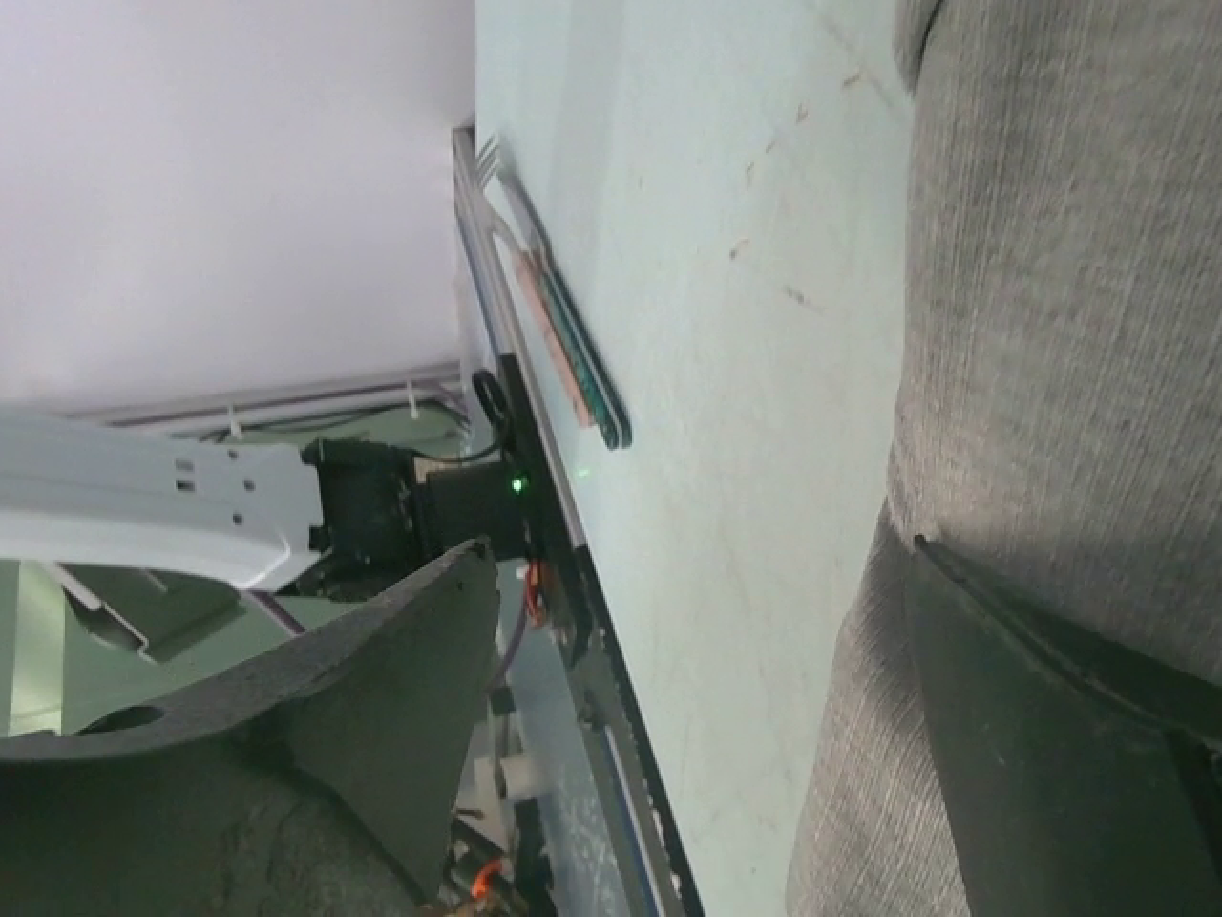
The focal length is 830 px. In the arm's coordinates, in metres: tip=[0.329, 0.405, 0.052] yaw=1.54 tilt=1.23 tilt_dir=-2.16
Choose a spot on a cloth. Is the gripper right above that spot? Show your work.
Cloth: at (1205, 444)
Where the gripper would land: (884, 516)
Offset right in the image ≈ 0.065 m
Offset up in the image ≈ 0.037 m
Image right, in the arm's axes = (cos(yaw), sin(yaw)) = (cos(1.54), sin(1.54)) = (0.031, 1.000)
Image up, in the arm's axes = (-sin(yaw), cos(yaw)) = (-1.000, 0.031)
Move = offset right × image right + offset up × image up = 0.065 × (0.031, 1.000) + 0.037 × (-1.000, 0.031) = (-0.035, 0.066) m
Target = tip + move = (0.329, 0.405) + (-0.035, 0.066) = (0.294, 0.471) m
Distance to move = √((-0.035)² + 0.066²) = 0.075 m
Lined up (within 0.02 m)? 0.075 ≥ 0.02, so no
